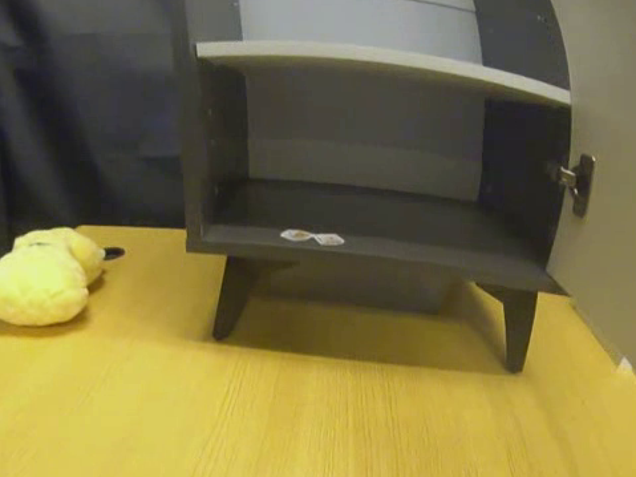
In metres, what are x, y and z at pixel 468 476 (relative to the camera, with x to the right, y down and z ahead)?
(0.124, 0.179, 0.259)

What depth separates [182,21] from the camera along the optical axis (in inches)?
11.74

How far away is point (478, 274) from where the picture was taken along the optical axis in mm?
346

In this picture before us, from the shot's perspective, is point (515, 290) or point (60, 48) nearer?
point (515, 290)

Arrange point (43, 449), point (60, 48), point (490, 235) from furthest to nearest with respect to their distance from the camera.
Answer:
point (60, 48) → point (490, 235) → point (43, 449)

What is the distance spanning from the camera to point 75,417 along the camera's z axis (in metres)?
0.26

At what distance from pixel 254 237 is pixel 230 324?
0.11 meters

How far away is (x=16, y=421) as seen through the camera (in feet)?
0.79

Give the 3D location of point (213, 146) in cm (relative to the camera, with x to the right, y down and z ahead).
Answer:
(-8.4, -9.3, 36.5)

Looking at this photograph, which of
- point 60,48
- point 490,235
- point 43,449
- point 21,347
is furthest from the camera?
point 60,48

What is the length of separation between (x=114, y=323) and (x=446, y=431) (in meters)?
0.33

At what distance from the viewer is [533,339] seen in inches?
18.07

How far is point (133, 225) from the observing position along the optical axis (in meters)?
0.88

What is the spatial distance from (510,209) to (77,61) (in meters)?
0.86

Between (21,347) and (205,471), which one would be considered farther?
(21,347)

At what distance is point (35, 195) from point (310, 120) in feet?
2.11

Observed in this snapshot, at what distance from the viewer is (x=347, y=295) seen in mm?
500

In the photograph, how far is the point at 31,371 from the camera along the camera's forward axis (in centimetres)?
30.2

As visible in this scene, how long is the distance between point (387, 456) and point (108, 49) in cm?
93.6

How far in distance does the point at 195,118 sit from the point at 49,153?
697 millimetres

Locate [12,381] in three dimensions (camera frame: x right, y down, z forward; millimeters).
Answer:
(-256, 133, 283)

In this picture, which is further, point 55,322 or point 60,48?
point 60,48

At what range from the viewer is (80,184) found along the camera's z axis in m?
0.85
